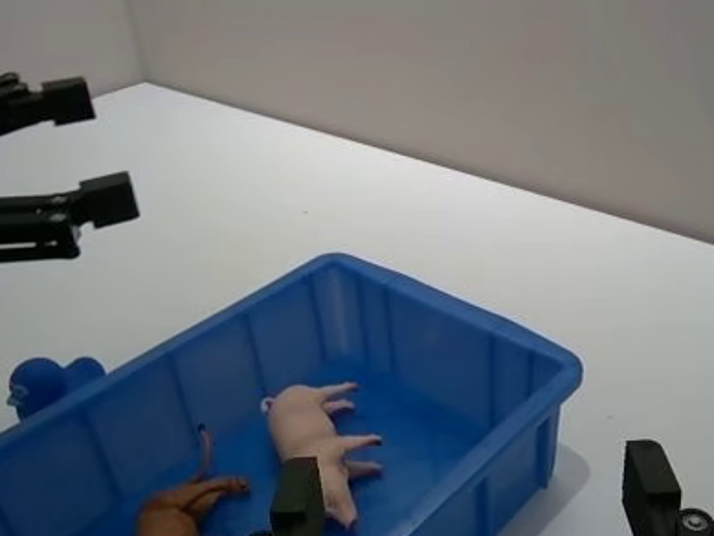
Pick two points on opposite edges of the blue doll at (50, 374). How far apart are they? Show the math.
Physical size ~ 4.7 cm
Opposite edges: (8, 399), (83, 356)
Apparent size = sqrt((83 - 8)**2 + (399 - 356)**2) = 86 px
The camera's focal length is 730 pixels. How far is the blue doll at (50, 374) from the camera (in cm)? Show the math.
Depth = focal length * physical size / apparent size = 730 * 4.7 / 86 = 39.9 cm
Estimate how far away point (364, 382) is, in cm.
43.2
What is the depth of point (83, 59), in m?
0.871
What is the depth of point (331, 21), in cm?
70.1
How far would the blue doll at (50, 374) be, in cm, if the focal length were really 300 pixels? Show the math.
Depth = focal length * physical size / apparent size = 300 * 4.7 / 86 = 16.4 cm
